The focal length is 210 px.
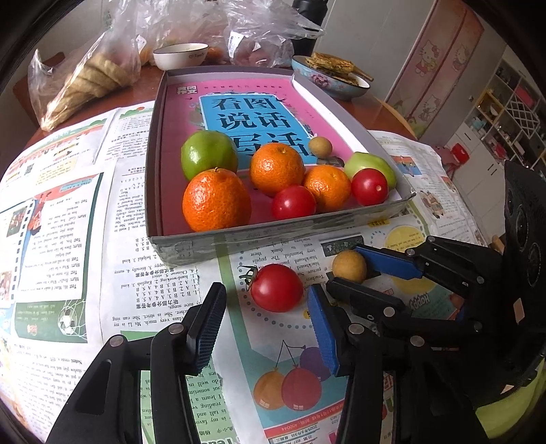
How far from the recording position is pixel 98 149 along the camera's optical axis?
0.565 feet

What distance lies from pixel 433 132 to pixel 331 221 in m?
2.71

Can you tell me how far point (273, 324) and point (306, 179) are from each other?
105mm

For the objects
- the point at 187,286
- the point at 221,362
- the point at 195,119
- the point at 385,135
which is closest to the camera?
the point at 221,362

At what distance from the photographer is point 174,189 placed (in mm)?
151

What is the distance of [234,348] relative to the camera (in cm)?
11.3

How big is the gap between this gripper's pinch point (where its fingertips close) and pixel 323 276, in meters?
0.05

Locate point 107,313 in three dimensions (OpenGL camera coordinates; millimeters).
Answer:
(-107, -53, -102)

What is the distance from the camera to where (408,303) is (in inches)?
5.90

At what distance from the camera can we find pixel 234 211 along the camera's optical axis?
11.2cm

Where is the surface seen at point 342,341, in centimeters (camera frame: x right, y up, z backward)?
(2.9, -4.2, -7.1)

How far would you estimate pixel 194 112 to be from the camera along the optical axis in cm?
21.3

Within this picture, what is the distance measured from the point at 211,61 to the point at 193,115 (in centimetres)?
30.2

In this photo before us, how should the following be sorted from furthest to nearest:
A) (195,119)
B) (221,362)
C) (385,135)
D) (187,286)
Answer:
(385,135), (195,119), (187,286), (221,362)

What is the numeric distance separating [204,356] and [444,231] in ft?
1.03

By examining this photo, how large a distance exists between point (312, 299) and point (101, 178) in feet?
0.69

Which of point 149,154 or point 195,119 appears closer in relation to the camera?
point 149,154

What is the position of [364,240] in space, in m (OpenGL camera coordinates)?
(0.086, -0.006, -0.176)

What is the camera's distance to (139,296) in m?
0.12

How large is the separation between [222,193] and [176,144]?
11.5cm

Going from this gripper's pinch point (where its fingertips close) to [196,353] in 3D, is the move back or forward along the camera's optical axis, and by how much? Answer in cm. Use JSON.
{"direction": "back", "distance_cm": 6.4}

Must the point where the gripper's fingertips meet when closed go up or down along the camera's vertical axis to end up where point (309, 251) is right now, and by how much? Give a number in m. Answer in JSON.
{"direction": "up", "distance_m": 0.021}

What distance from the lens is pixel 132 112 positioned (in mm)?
215

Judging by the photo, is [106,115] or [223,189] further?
[106,115]

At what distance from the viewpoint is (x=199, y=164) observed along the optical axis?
0.419 ft

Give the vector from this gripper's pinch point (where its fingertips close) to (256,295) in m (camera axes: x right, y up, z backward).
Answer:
(-0.007, 0.000, 0.014)
